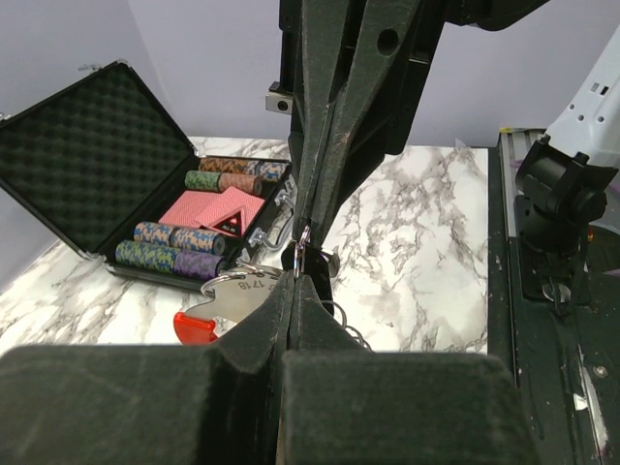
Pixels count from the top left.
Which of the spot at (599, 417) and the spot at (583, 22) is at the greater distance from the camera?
That would be the spot at (583, 22).

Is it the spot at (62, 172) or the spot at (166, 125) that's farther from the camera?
The spot at (166, 125) is the farther one.

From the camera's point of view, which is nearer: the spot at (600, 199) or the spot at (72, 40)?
The spot at (600, 199) is nearer the lens.

